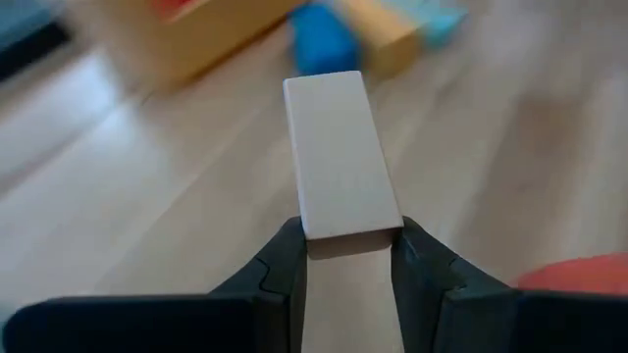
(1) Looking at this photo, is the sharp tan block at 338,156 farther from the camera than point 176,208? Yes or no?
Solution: no
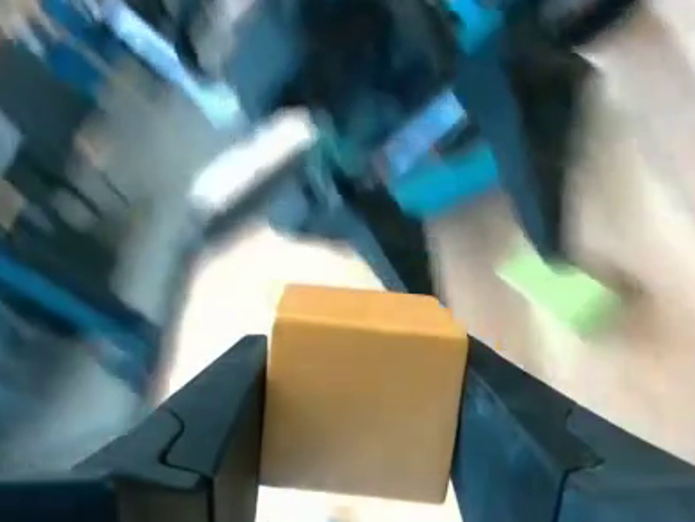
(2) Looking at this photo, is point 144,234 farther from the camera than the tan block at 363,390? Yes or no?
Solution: yes
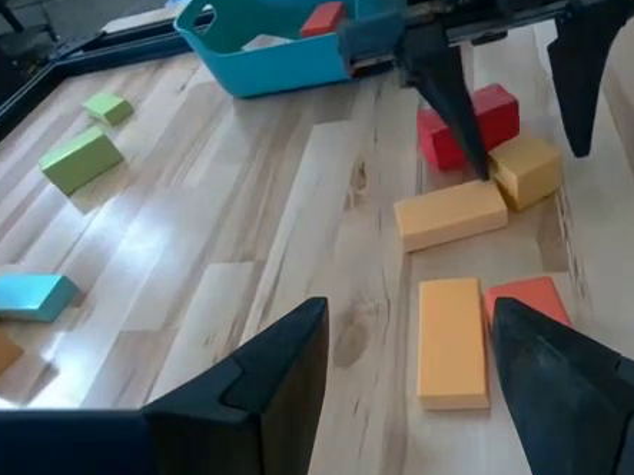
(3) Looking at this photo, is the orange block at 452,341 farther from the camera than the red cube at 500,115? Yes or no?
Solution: no
